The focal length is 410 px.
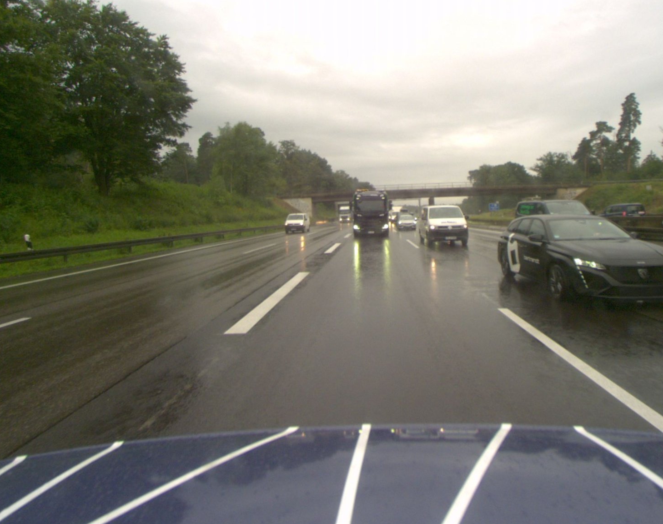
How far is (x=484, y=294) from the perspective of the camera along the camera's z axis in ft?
27.0

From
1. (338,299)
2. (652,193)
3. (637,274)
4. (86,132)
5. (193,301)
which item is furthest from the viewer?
(652,193)

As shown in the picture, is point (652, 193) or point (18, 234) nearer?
point (18, 234)

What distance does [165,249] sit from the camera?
22.8 metres

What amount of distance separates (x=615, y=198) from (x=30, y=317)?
7350cm

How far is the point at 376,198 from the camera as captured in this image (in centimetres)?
2837

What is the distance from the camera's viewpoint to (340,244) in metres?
22.9

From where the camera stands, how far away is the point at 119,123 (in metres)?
31.2

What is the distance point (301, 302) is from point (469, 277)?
4.39 meters

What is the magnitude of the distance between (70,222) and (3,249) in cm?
465

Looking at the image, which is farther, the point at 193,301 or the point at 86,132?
the point at 86,132

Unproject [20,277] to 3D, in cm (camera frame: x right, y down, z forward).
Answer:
(-986, 41, 1441)

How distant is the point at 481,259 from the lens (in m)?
13.5

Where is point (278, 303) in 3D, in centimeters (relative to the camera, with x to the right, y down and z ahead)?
(-98, 76, 826)

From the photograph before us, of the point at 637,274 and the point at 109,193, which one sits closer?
the point at 637,274

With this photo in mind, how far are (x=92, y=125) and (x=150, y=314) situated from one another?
29.7 m

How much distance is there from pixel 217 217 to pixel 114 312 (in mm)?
32163

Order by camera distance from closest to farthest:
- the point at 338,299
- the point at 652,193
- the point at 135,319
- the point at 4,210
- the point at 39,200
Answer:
the point at 135,319 → the point at 338,299 → the point at 4,210 → the point at 39,200 → the point at 652,193

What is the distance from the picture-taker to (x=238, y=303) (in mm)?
8558

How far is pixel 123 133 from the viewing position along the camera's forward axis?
104ft

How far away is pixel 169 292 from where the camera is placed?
10.2 meters

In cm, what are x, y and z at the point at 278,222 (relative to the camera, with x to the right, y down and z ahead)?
(-680, -545, 5560)

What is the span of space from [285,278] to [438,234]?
10005mm
